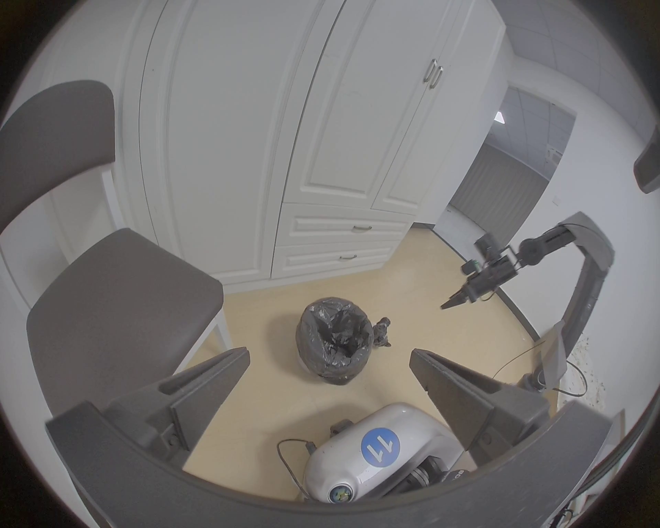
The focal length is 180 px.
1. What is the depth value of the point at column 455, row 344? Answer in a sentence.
In camera coordinates, the point at column 455, row 344 has a depth of 0.907 metres.
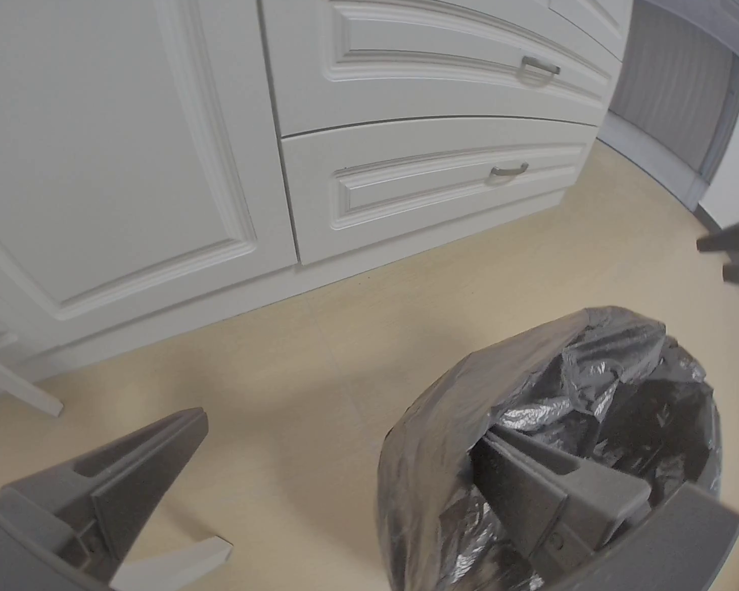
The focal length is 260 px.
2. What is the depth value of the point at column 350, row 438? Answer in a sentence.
In camera coordinates, the point at column 350, row 438 has a depth of 0.307 metres.
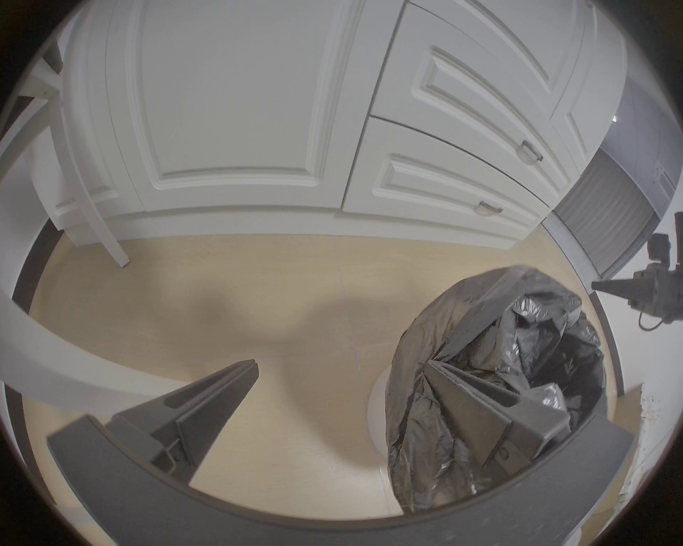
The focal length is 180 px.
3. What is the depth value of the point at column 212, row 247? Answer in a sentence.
In camera coordinates, the point at column 212, row 247 has a depth of 0.339 metres.
